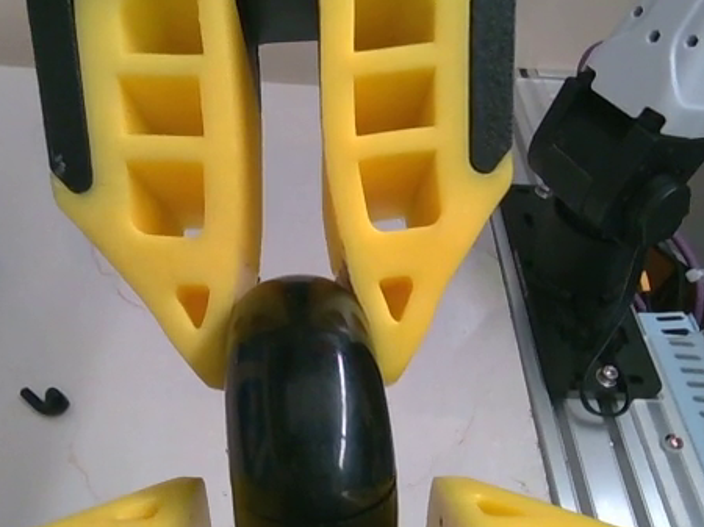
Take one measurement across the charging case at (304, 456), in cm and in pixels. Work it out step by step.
True size ≈ 2.1 cm
Endpoints: (229, 464), (394, 448)
Size in the image = √((394 - 229)² + (464 - 448)²) = 166 px
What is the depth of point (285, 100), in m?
0.59
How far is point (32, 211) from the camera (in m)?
0.47
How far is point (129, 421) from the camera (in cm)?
35.5
